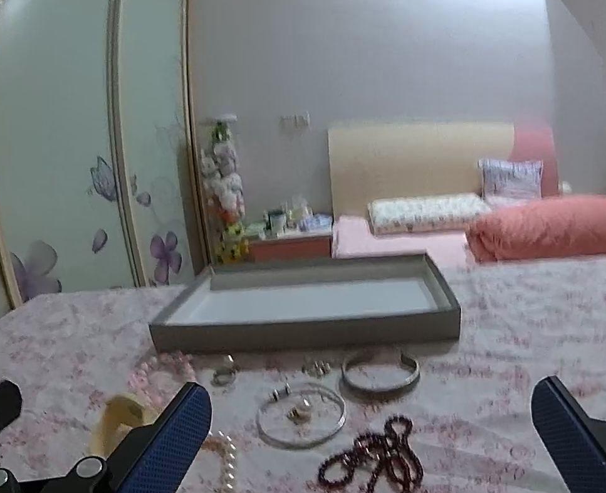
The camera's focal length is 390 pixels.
Let me know the depth of pixel [460, 229]. Measure in m.
Answer:
1.83
Compute the depth of pixel [425, 175] in camera coordinates. Measure in m.
Answer:
2.21
How far is pixel [235, 81] from where the picture was taken? Measure in m.
Answer:
2.29
Of pixel [595, 216] and pixel [539, 1], is the latter farther from the camera?
Answer:
Yep.
Distance, pixel [595, 216] to pixel [460, 229]? Measure in m.
Answer:
0.79
what is distance of pixel [195, 487] to the camera
Measure in m.
Answer:
0.21
